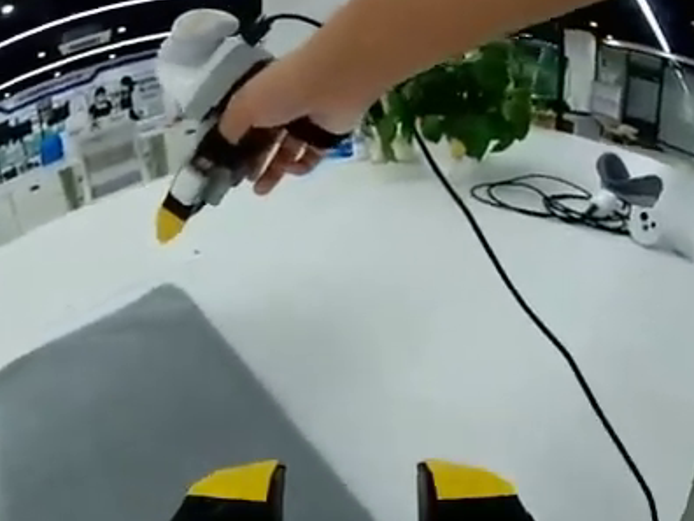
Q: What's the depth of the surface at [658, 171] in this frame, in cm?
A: 99.0 cm
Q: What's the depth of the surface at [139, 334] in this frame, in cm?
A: 33.8 cm
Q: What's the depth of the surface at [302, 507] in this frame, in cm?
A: 18.2 cm
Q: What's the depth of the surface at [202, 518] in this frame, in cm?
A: 6.8 cm
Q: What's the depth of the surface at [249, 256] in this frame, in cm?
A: 47.2 cm
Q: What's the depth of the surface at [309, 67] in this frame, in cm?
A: 19.8 cm
